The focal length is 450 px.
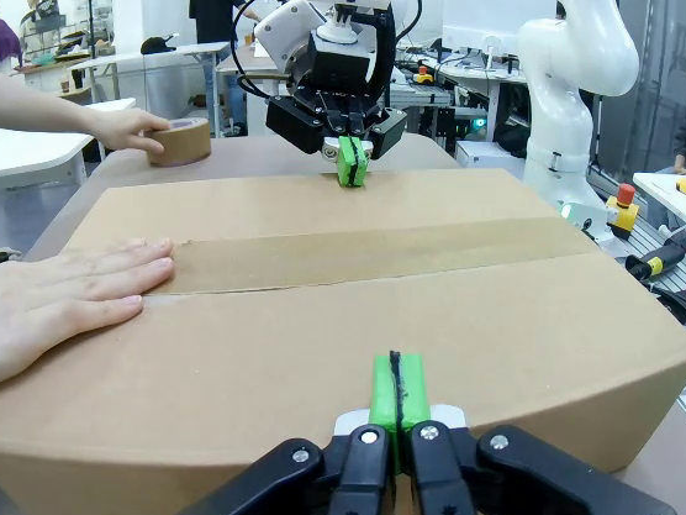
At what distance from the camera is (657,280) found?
0.658m

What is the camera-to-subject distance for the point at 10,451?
129 millimetres

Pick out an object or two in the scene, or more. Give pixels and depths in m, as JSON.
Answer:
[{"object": "tape roll", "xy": [181, 143], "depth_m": 0.650}]

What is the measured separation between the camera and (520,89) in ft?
7.155

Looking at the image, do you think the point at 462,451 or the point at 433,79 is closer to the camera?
the point at 462,451

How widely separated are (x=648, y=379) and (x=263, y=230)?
0.763 ft

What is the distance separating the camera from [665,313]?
20.5 centimetres

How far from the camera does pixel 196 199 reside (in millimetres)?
317

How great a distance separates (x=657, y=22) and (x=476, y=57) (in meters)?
1.653

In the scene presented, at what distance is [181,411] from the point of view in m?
0.158

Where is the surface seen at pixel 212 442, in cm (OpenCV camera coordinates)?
(-4.7, 6.7, 14.7)

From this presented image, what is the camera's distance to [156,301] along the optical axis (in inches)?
8.43

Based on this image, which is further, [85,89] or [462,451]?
[85,89]

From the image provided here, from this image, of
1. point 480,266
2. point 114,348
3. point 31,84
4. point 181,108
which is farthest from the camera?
point 181,108

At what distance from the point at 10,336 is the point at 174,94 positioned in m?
4.115

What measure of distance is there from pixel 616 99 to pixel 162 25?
388.5 centimetres

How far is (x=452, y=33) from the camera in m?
2.110

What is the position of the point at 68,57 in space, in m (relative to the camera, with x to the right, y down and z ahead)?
(-2.405, -1.725, 3.101)
